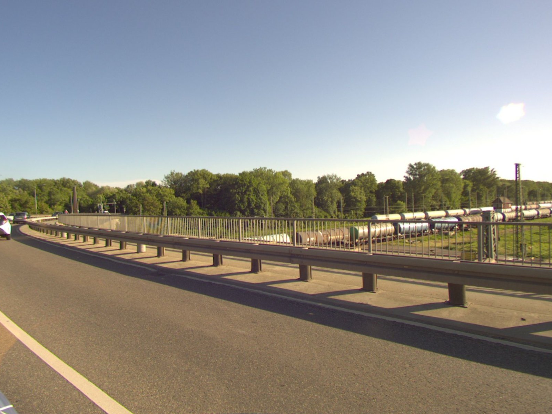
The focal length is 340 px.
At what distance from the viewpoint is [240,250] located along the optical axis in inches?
297

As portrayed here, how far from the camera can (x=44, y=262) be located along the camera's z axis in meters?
9.53

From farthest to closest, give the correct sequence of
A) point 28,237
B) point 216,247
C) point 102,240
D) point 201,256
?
point 28,237 > point 102,240 > point 201,256 > point 216,247

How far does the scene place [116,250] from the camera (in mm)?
11581

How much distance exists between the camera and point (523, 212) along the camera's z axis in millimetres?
51443

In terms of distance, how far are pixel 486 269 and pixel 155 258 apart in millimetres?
7987

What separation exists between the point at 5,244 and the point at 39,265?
8.32m

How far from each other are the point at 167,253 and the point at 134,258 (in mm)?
962

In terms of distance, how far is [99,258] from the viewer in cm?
1032

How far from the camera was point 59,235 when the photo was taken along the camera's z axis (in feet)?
60.6

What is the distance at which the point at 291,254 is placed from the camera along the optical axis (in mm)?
6663

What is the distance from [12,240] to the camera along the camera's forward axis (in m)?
17.2

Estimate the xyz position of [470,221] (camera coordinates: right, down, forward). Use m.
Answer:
(4.03, 0.29, 7.51)

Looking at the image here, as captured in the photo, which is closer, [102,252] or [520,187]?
[102,252]

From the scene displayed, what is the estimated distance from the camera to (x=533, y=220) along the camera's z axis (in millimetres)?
6876

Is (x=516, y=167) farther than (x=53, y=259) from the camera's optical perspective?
Yes

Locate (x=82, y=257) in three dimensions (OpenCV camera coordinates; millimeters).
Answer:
(-6251, 1576, 10706)

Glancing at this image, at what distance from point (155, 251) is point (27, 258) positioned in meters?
3.92

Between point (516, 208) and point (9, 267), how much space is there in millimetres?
59201

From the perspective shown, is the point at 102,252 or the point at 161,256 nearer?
the point at 161,256

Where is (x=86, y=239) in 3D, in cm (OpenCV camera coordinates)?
(-838, 140, 1465)

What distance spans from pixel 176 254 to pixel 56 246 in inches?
272

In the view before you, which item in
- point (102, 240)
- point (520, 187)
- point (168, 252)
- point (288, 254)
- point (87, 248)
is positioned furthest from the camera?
point (520, 187)
